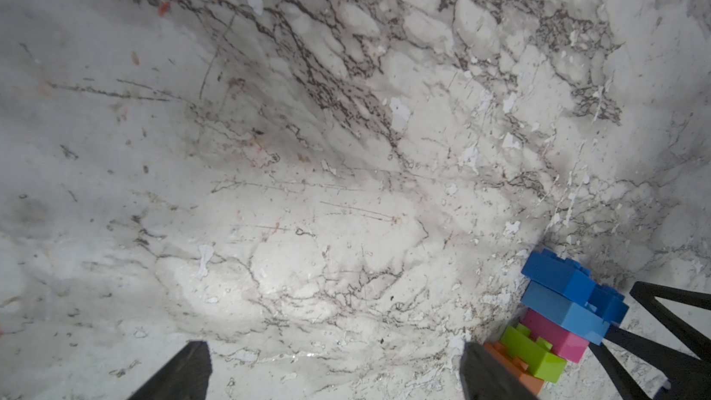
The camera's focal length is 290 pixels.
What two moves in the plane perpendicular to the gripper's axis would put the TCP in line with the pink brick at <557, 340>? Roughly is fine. right by 17 centimetres and down by 10 centimetres
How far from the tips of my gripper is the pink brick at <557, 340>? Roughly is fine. about 22 centimetres
